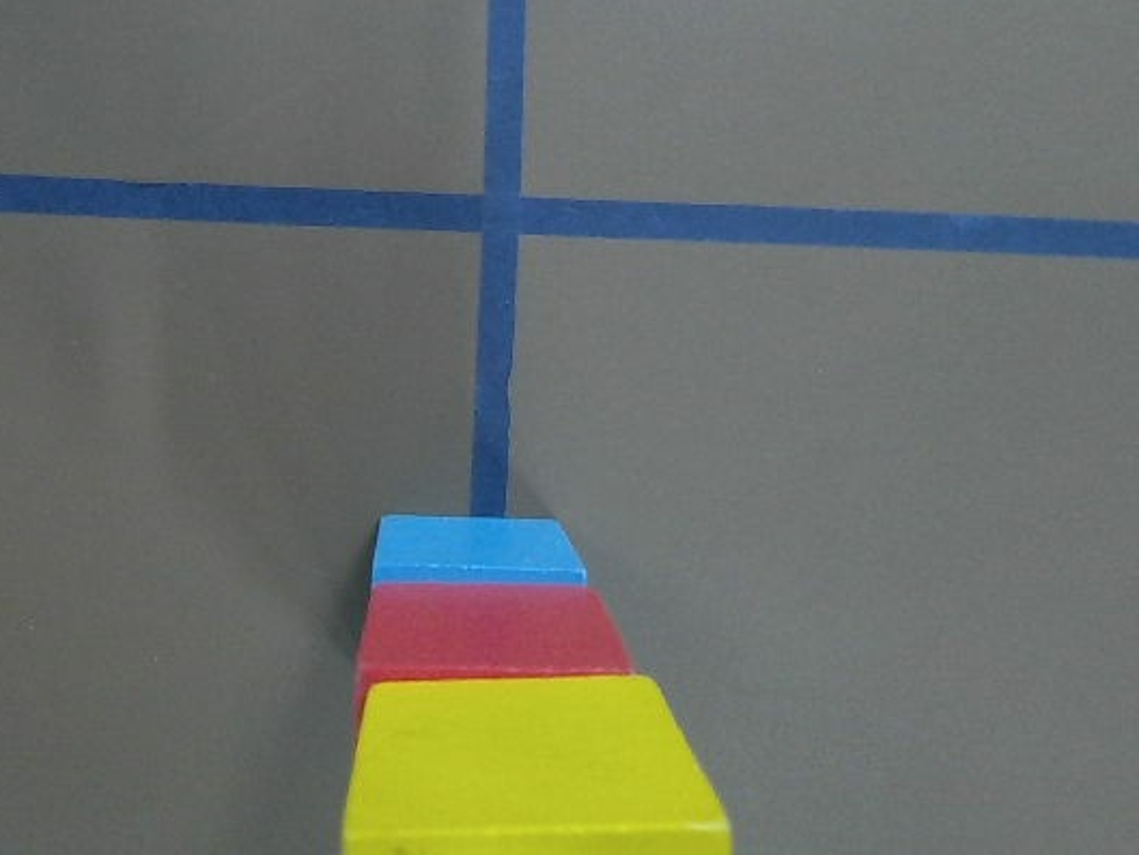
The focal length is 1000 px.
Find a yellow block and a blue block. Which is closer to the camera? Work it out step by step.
Yellow block: pixel (472, 767), depth ≈ 14.6 cm
Blue block: pixel (418, 548), depth ≈ 23.9 cm
Comparison: 14.6 < 23.9
Closer to the camera: yellow block
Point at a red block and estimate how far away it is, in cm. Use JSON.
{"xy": [429, 629], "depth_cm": 19.7}
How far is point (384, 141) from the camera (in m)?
0.266
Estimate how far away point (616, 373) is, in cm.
27.1
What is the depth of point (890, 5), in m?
0.267
